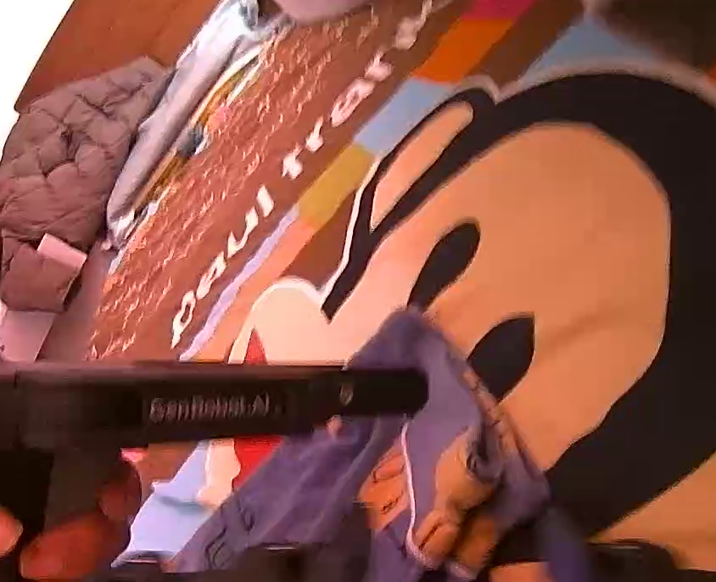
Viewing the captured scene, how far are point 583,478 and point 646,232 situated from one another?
8.0cm

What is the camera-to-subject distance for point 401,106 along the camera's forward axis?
1.372 feet

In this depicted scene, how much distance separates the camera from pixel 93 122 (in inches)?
64.28

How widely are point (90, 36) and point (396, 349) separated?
1.87m

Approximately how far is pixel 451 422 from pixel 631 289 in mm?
69

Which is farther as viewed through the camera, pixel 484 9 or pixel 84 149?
pixel 84 149

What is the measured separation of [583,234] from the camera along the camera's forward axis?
0.671ft

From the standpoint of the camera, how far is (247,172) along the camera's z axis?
28.58 inches

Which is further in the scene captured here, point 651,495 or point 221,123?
point 221,123

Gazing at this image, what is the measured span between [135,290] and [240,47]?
0.72 meters

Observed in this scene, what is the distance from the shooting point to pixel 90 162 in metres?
1.51

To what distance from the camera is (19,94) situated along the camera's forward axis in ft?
5.85

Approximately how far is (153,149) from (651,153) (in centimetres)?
148.4

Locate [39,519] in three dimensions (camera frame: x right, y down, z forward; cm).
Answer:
(-10.3, 6.7, 17.2)

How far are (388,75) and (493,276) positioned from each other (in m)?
0.30

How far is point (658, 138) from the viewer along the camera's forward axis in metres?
0.20

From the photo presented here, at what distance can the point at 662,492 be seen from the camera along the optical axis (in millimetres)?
132

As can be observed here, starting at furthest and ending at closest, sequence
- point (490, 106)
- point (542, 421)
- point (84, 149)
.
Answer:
point (84, 149)
point (490, 106)
point (542, 421)

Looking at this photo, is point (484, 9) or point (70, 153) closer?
point (484, 9)

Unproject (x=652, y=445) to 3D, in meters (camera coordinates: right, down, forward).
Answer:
(0.073, 0.038, 0.142)

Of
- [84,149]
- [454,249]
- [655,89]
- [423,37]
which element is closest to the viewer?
[655,89]

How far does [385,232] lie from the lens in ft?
1.09

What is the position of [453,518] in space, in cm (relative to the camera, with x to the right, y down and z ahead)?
(2.4, 5.9, 15.6)
